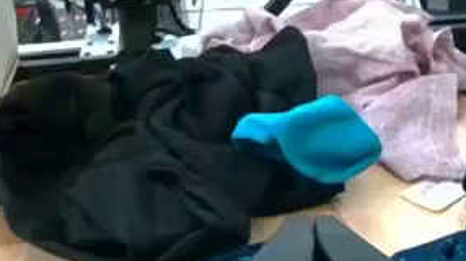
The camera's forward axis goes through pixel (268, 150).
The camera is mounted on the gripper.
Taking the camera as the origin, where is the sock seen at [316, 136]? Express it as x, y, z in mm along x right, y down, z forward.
(37, -11, 399)

